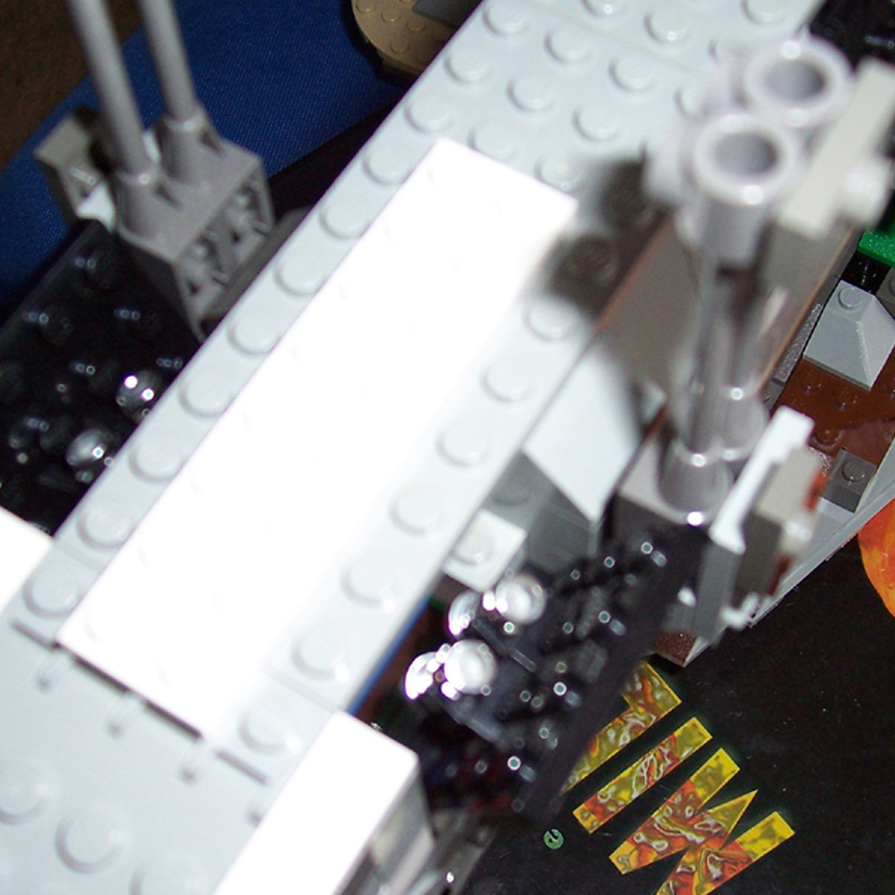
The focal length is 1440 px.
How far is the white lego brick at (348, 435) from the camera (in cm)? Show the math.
Edge pixels: (561, 191), (171, 717)
True size ≈ 6.2 cm
Apparent size = √((561 - 171)² + (717 - 191)²) = 655 px
Distance from the camera = focal length · true size / apparent size = 1440 · 6.2 / 655 = 13.6 cm
